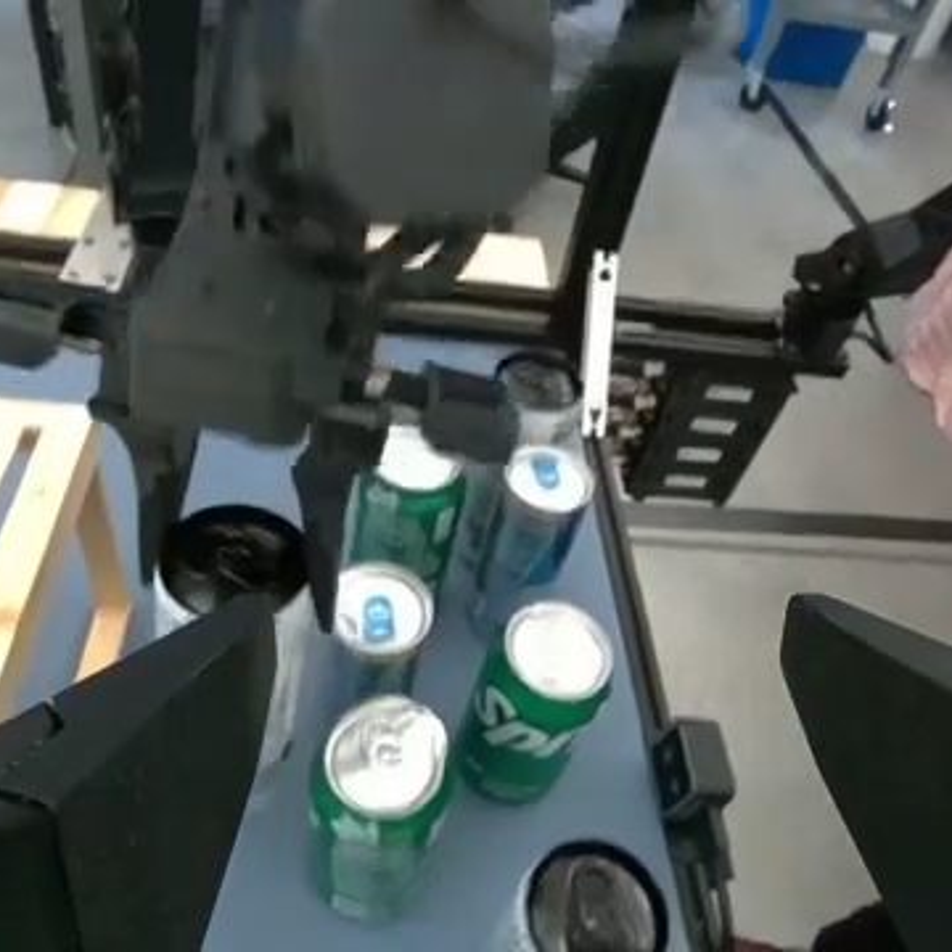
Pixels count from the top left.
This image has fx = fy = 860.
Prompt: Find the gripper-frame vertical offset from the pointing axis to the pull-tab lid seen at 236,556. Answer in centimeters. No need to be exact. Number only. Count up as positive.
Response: -8

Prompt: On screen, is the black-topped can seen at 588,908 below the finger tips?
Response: yes

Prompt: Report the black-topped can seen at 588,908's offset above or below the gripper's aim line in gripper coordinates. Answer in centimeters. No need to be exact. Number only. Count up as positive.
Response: -20

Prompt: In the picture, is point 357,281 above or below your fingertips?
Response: above

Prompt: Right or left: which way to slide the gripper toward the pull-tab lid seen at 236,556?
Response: left

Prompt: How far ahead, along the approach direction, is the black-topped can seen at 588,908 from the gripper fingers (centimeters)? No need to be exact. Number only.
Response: 15

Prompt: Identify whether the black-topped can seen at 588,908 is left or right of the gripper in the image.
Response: right

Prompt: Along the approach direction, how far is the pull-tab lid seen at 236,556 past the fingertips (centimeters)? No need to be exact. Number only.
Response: 20

